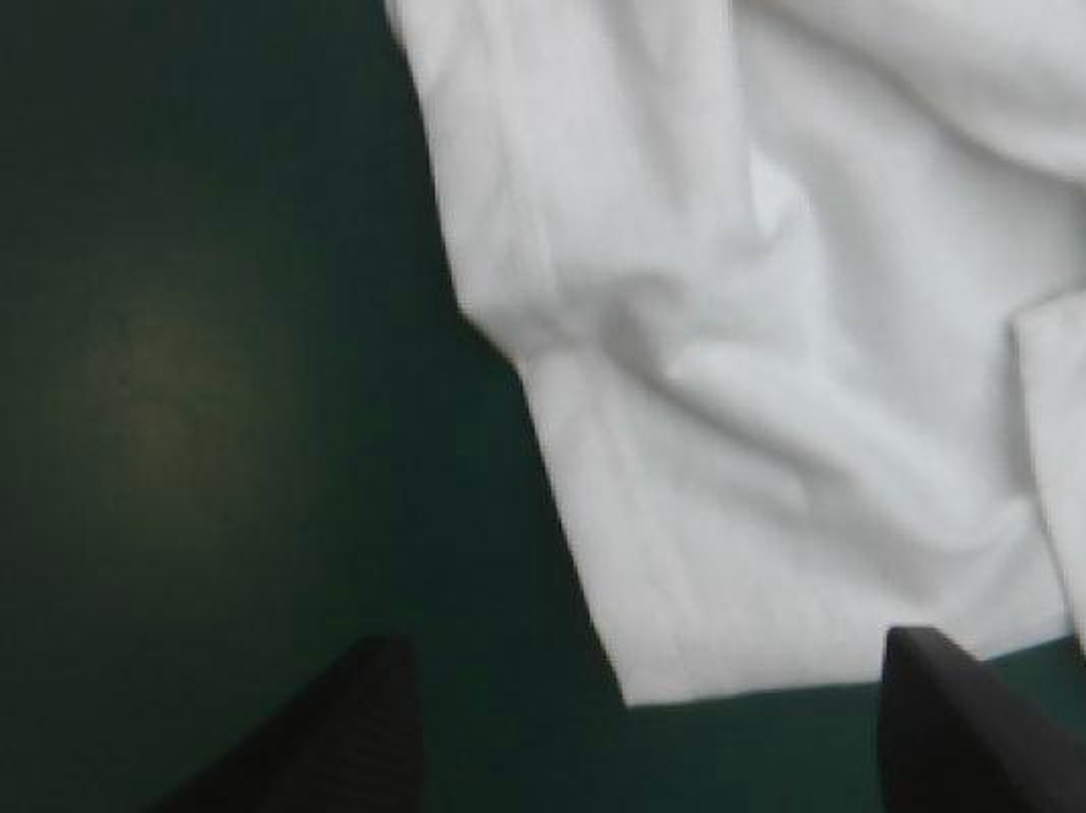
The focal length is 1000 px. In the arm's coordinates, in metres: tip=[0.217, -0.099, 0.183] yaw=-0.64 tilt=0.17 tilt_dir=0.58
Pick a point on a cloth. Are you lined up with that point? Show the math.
Cloth: pixel (891, 305)
Going straight down, the gripper lands at: (620, 485)
Gap right in the image ≈ 0.060 m
Gap up in the image ≈ 0.037 m
Image right, in the arm's axes = (cos(yaw), sin(yaw)) = (cos(-0.64), sin(-0.64)) = (0.802, -0.597)
Image up, in the arm's axes = (-sin(yaw), cos(yaw)) = (0.597, 0.802)
Move = gap right × image right + gap up × image up = 0.060 × (0.802, -0.597) + 0.037 × (0.597, 0.802) = (0.070, -0.006) m
New position = tip + move = (0.217, -0.099) + (0.070, -0.006) = (0.287, -0.105) m
Length of the move = √(0.070² + (-0.006)²) = 0.070 m
Lined up (within 0.02 m)? 0.070 ≥ 0.02, so no
